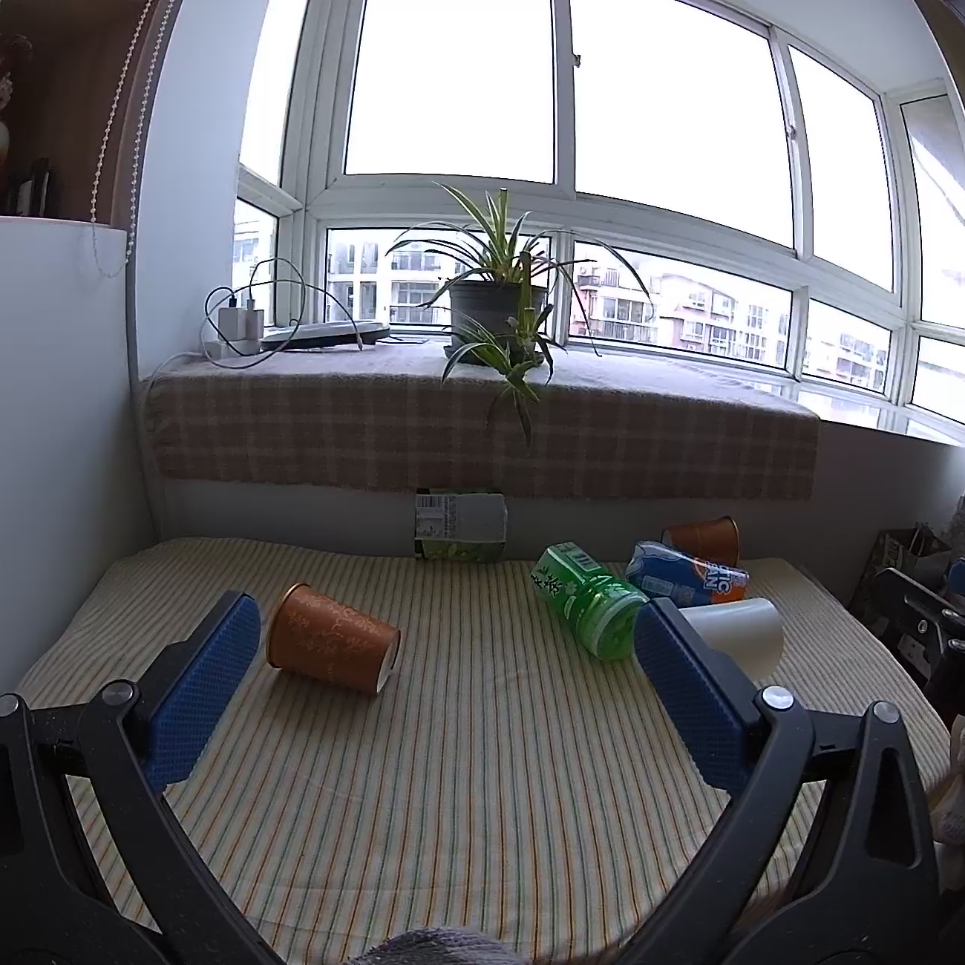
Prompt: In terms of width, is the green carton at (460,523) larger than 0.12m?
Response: no

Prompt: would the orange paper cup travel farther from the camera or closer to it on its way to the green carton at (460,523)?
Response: farther

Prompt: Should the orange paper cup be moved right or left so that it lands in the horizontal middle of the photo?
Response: right

